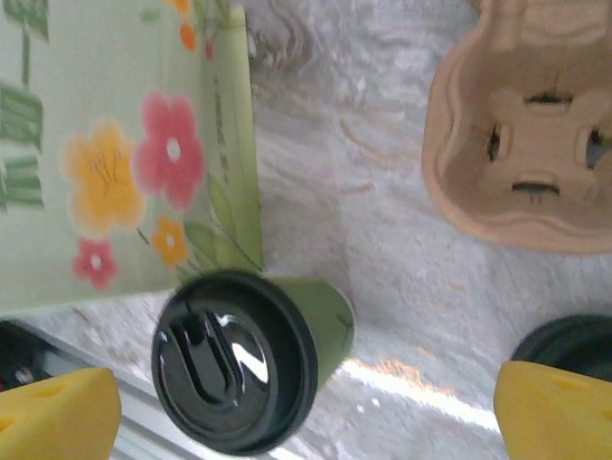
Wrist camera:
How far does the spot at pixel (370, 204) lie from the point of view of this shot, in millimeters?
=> 296 millimeters
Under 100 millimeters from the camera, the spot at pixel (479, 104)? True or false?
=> false
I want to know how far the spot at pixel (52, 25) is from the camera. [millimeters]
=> 172 millimeters
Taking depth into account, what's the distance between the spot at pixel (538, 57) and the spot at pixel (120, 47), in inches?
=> 7.8 inches
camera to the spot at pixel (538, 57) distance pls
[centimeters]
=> 20.0 centimeters
